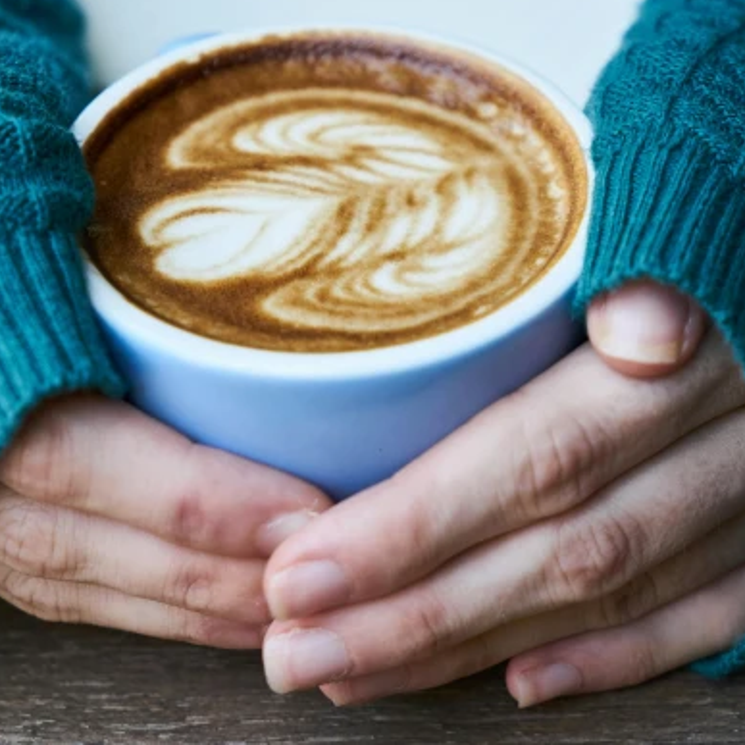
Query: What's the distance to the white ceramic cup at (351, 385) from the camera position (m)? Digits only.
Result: 0.351
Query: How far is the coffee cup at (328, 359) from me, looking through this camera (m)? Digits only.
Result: 0.353
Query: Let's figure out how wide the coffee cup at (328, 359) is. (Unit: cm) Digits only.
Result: 8.6
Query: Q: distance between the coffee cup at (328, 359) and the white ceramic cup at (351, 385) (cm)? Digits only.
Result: 0.6
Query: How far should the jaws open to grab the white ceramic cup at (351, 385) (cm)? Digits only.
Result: 7.8
